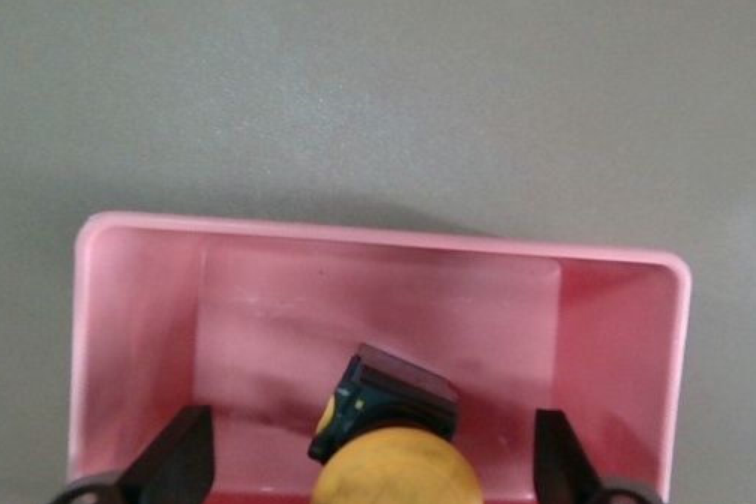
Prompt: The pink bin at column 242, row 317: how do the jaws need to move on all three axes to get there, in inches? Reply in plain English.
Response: 1.9 inches left, 0.8 inches up and 1.5 inches forward.

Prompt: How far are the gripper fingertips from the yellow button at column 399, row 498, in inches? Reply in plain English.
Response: Estimated at 1.5 inches.

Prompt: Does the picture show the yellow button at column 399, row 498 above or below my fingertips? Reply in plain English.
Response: The yellow button at column 399, row 498 appears below the fingertips in the picture.

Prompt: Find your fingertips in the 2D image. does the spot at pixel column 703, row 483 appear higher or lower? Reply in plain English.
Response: In the 2D image, the spot at pixel column 703, row 483 appears lower than the fingertips.

